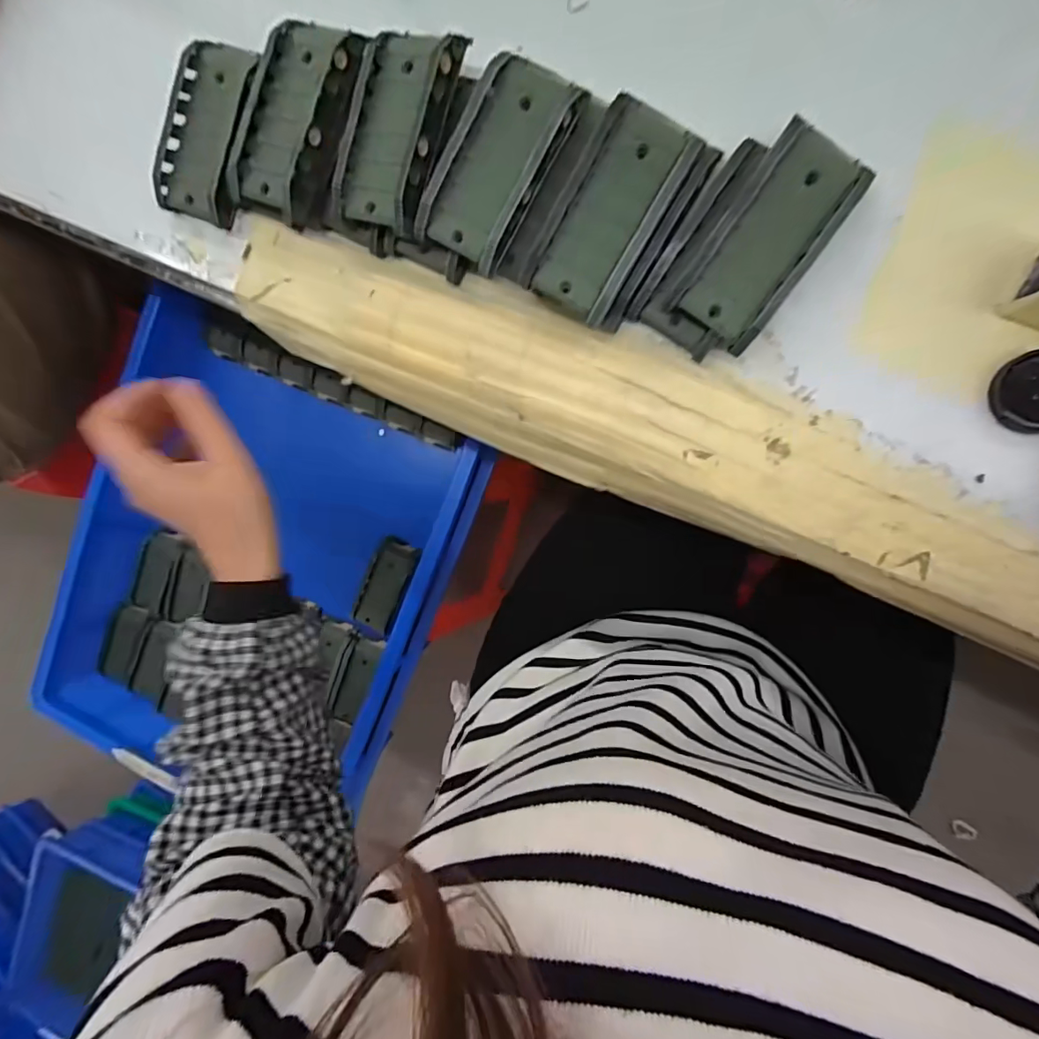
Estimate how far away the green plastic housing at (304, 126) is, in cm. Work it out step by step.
Opposite edges: (318, 25), (270, 214)
True size ≈ 10.3 cm
Size in the image = sqrt((318 - 270)^2 + (214 - 25)^2) = 195 px
Focal length ≈ 500 px
Distance from the camera = focal length * true size / size in the image = 500 * 10.3 / 195 = 26.4 cm
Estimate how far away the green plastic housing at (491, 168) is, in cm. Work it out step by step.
Opposite edges: (559, 75), (449, 281)
True size ≈ 11.4 cm
Size in the image = sqrt((559 - 449)^2 + (281 - 75)^2) = 234 px
Distance from the camera = focal length * true size / size in the image = 500 * 11.4 / 234 = 24.4 cm
